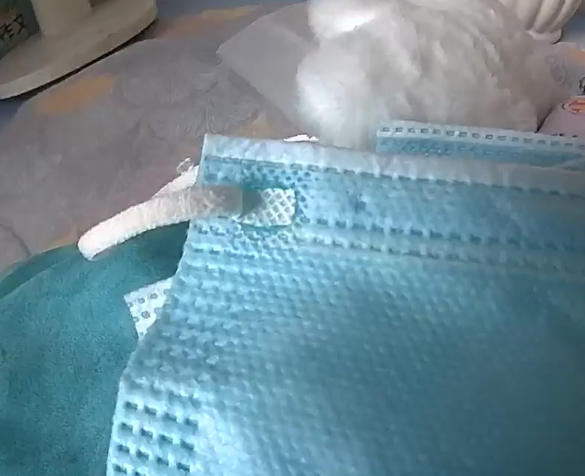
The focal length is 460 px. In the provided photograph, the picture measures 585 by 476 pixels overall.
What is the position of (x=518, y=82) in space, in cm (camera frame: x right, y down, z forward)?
(5.4, -4.1, 9.9)

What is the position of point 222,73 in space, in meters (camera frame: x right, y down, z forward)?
(-0.039, -0.089, 0.233)

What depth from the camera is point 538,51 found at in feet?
0.376

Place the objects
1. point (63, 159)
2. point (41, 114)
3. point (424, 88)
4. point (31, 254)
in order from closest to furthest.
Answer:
point (424, 88) < point (31, 254) < point (63, 159) < point (41, 114)

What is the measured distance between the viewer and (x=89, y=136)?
211 mm

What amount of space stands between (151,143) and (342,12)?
0.123 m

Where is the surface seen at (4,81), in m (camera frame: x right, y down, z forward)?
(-0.220, -0.124, 0.281)

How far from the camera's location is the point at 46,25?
0.324 metres

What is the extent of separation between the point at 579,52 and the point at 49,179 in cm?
31.5

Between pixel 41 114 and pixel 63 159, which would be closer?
pixel 63 159

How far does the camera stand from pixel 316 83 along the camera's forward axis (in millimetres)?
87

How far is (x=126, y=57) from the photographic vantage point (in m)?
0.275

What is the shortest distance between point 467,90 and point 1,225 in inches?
7.58

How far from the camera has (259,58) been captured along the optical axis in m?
0.169

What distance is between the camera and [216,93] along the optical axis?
0.718 ft

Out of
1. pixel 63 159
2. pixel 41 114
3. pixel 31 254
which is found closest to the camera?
pixel 31 254

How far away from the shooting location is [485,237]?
0.192 feet

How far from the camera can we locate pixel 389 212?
6.2 cm

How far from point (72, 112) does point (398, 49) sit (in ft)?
0.689

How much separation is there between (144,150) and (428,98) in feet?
0.463

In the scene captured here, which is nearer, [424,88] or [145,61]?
[424,88]

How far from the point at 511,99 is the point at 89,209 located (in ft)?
0.509

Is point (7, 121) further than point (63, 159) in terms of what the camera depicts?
Yes
